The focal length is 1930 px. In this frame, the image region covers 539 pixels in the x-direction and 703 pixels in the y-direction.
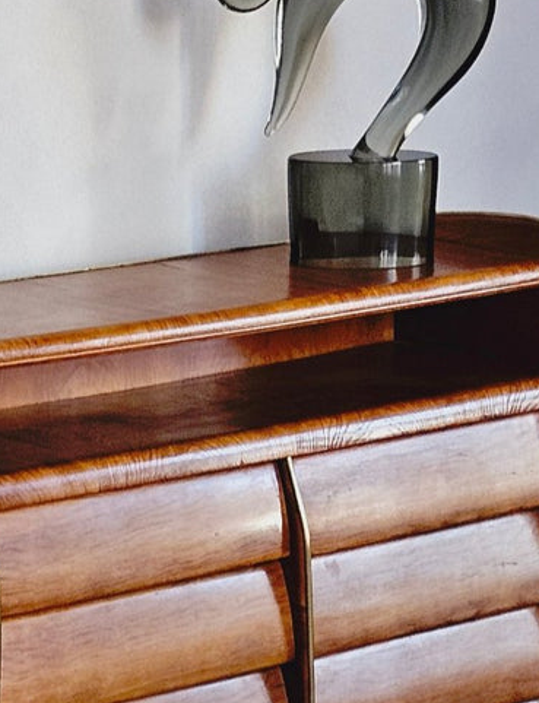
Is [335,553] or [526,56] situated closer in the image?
[335,553]

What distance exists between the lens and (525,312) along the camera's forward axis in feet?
7.80

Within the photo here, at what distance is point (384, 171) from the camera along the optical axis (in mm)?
2248

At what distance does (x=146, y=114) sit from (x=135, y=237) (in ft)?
0.50

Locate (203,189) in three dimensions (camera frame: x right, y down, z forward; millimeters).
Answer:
(-83, -205, 2449)

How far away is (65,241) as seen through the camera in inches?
92.2

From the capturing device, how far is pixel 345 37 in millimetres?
2546

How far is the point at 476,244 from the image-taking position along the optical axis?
2.41m

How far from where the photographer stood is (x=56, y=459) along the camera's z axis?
195 cm

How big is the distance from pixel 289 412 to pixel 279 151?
0.47 meters

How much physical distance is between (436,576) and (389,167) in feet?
1.56

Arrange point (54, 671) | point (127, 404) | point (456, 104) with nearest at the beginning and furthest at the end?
point (54, 671) < point (127, 404) < point (456, 104)

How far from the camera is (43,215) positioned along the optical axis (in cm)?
232

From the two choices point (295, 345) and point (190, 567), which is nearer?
point (190, 567)

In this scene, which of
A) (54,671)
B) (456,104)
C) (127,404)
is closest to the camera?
(54,671)

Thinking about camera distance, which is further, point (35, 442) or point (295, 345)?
point (295, 345)

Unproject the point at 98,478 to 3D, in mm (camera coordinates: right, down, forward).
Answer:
(-170, 127, 1922)

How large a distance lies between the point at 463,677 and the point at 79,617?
55 cm

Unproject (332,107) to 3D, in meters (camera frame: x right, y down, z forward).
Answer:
(0.08, -0.32, 2.55)

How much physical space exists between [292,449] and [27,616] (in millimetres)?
361

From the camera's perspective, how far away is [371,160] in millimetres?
2260

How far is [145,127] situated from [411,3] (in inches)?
17.4

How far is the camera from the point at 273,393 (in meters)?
2.29
